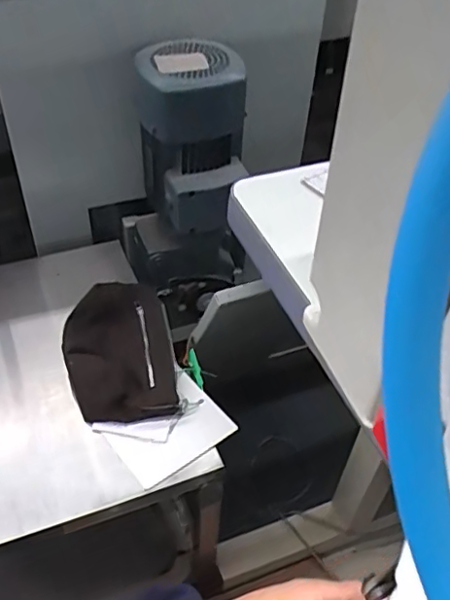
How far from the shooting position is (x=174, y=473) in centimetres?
67.3

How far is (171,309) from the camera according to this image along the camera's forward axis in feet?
3.412

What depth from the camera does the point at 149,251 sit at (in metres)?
0.958

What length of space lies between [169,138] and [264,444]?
70.6 centimetres

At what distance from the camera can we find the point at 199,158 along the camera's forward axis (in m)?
0.829

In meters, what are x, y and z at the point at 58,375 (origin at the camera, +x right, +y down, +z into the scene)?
(-0.218, 0.099, 0.754)

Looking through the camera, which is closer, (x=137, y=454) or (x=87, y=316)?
(x=137, y=454)

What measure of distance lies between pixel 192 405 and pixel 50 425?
183 mm

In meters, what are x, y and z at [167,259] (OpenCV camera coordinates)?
(-0.097, -0.068, 0.983)

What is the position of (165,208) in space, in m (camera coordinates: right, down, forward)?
(-0.091, -0.140, 0.903)

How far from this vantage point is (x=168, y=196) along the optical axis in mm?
881

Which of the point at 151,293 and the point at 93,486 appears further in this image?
the point at 151,293

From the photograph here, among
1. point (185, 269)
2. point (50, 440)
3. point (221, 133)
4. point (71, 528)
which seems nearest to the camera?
point (71, 528)

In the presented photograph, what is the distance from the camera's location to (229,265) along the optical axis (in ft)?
3.351

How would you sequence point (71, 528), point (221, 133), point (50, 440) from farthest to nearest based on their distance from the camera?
point (221, 133)
point (50, 440)
point (71, 528)

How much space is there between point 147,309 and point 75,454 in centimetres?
24.9

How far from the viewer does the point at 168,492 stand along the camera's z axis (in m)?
0.672

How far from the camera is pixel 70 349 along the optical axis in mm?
747

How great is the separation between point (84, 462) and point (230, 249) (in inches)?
22.06

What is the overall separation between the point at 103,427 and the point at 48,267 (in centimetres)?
32.3

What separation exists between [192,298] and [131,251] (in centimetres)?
14.5

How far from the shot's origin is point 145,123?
2.774 feet

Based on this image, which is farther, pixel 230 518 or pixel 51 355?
pixel 230 518
